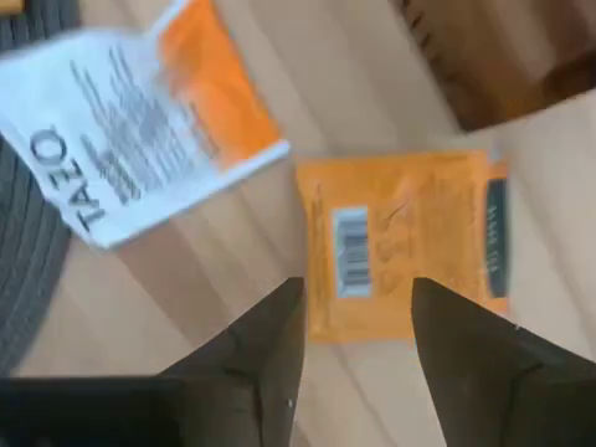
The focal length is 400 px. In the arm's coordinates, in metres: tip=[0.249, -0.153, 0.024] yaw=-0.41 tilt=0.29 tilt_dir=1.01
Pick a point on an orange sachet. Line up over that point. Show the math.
Orange sachet: at (409, 242)
Where the gripper would land: (349, 271)
Offset right in the image ≈ 0.022 m
Offset up in the image ≈ 0.010 m
Image right, in the arm's axes = (cos(yaw), sin(yaw)) = (cos(-0.41), sin(-0.41)) = (0.917, -0.399)
Image up, in the arm's axes = (-sin(yaw), cos(yaw)) = (0.399, 0.917)
Move = offset right · image right + offset up · image up = 0.022 · (0.917, -0.399) + 0.010 · (0.399, 0.917) = (0.024, 0.000) m
New position = tip + move = (0.249, -0.153) + (0.024, 0.000) = (0.273, -0.153) m
Distance to move = √(0.024² + 0.000²) = 0.024 m
Already lined up (within 0.02 m)? 0.024 ≥ 0.02, so no
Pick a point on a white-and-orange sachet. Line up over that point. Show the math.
White-and-orange sachet: at (123, 118)
Where the gripper would land: (349, 271)
Offset right in the image ≈ -0.075 m
Offset up in the image ≈ 0.052 m
Image right, in the arm's axes = (cos(yaw), sin(yaw)) = (cos(-0.41), sin(-0.41)) = (0.917, -0.399)
Image up, in the arm's axes = (-sin(yaw), cos(yaw)) = (0.399, 0.917)
Move = offset right · image right + offset up · image up = -0.075 · (0.917, -0.399) + 0.052 · (0.399, 0.917) = (-0.048, 0.078) m
New position = tip + move = (0.249, -0.153) + (-0.048, 0.078) = (0.201, -0.075) m
Distance to move = √((-0.048)² + 0.078²) = 0.092 m
Already lined up (within 0.02 m)? 0.092 ≥ 0.02, so no
